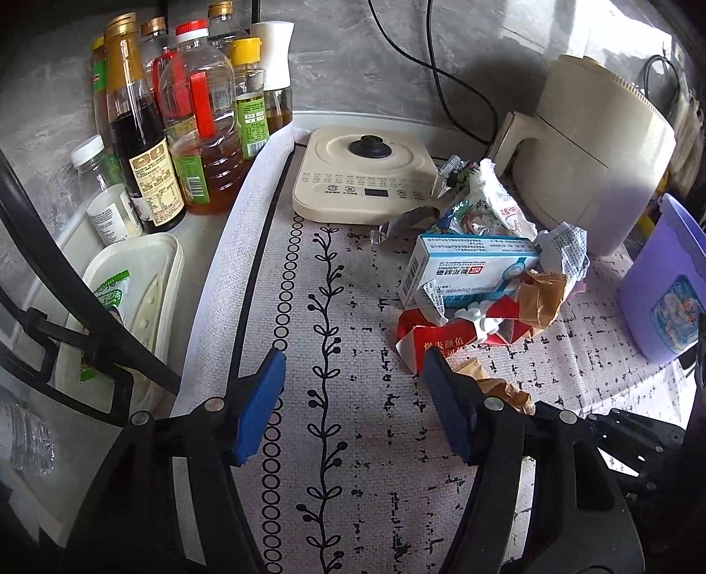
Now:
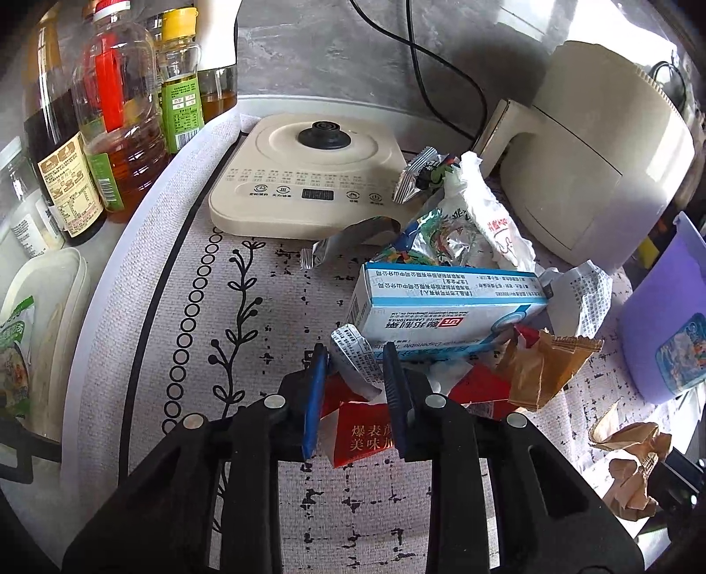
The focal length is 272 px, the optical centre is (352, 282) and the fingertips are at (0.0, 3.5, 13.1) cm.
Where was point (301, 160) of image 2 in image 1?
[357, 167]
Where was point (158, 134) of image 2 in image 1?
[239, 144]
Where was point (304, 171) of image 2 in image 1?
[362, 175]
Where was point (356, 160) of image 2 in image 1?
[399, 166]
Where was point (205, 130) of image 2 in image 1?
[271, 141]
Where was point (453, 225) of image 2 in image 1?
[476, 212]
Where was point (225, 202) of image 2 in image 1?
[307, 197]
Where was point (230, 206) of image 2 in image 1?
[312, 201]
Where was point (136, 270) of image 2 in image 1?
[236, 248]
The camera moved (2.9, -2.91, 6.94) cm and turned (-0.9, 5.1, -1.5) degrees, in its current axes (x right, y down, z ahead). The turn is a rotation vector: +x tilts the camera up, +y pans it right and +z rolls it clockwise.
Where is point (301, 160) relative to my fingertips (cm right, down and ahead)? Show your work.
In image 1: (357, 167)
Lens distortion: too large to triangulate
Estimated depth ~ 22.6 cm
Right of the camera ~ -4.6 cm
Down from the camera ~ -11.0 cm
Offset = (right, down, depth) - fingertips = (-4.6, -11.0, 22.6) - (0.0, 3.5, 13.1) = (-4.6, -14.5, 9.5) cm
Between the fingers? no
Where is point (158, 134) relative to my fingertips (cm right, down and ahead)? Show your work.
In image 1: (239, 144)
Lens distortion: too large to triangulate
Estimated depth ~ 16.6 cm
Right of the camera ~ -17.0 cm
Down from the camera ~ -13.0 cm
Offset = (right, down, depth) - fingertips = (-17.0, -13.0, 16.6) - (0.0, 3.5, 13.1) = (-17.0, -16.5, 3.5) cm
Between the fingers? no
